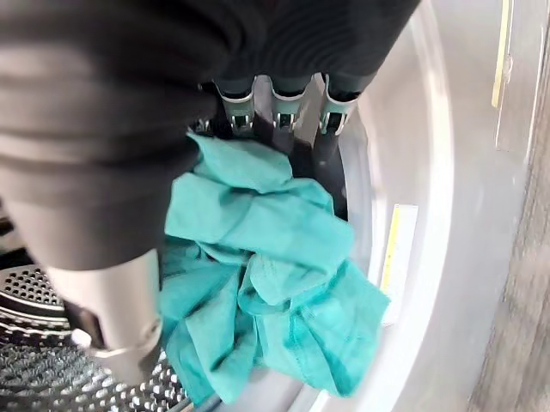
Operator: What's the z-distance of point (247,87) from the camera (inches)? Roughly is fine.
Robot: 5 inches
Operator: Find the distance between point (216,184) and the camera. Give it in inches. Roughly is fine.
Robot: 6 inches
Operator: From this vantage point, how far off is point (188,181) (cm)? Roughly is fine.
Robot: 15 centimeters
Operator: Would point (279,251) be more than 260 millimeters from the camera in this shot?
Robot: no
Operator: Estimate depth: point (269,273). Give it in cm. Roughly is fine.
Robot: 16 centimeters
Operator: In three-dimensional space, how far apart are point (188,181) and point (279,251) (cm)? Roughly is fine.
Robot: 7 centimeters
